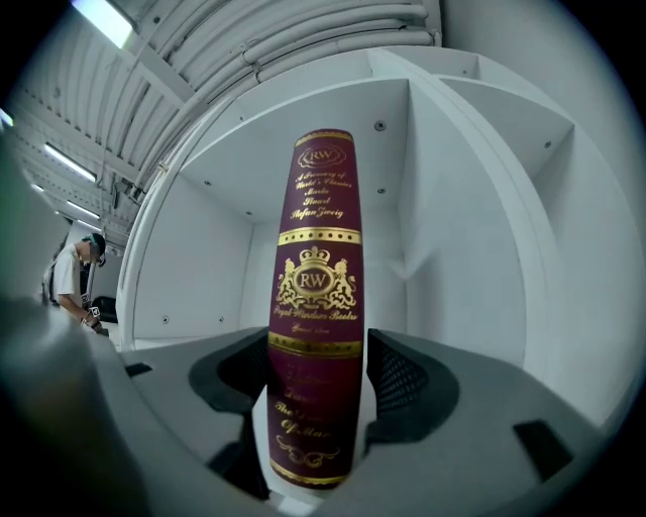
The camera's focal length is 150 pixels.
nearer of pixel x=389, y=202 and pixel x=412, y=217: pixel x=412, y=217
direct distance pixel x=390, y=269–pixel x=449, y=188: 7.9 in
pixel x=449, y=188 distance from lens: 3.4 in
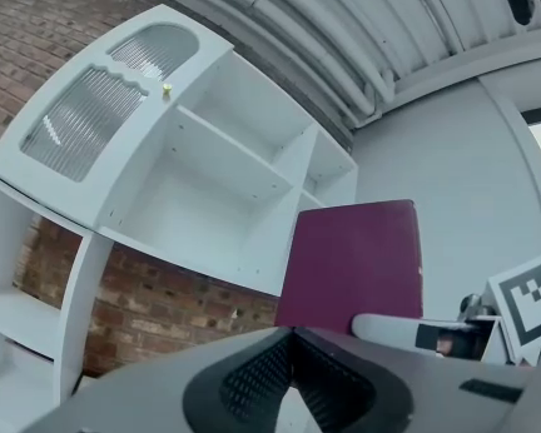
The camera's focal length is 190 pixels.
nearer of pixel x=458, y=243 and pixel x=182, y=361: pixel x=182, y=361
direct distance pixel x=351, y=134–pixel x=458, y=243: 48.5 in
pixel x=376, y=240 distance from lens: 7.5 in
